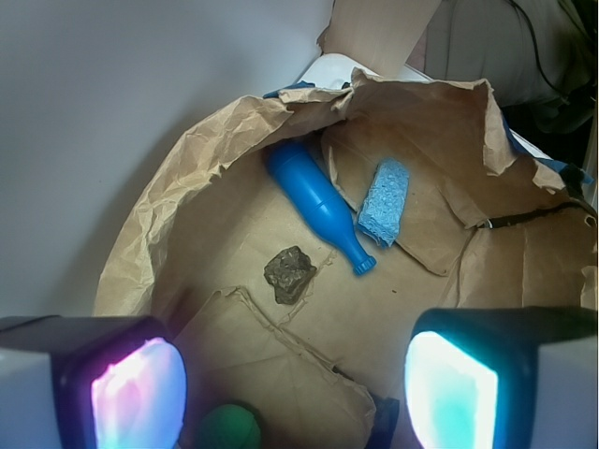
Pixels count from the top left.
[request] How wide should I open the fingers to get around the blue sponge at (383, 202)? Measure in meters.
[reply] Something like 0.029 meters.
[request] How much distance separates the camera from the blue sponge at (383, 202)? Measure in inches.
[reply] The camera is 8.8 inches from the blue sponge at (383, 202).
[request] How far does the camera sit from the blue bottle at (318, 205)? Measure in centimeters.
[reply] 22.1 centimeters, roughly.
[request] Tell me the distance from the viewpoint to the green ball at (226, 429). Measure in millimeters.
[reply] That's 184 millimeters.
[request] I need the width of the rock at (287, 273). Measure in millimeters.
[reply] I'd say 34 millimeters.
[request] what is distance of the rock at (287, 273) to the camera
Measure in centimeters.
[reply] Around 20.8 centimeters.
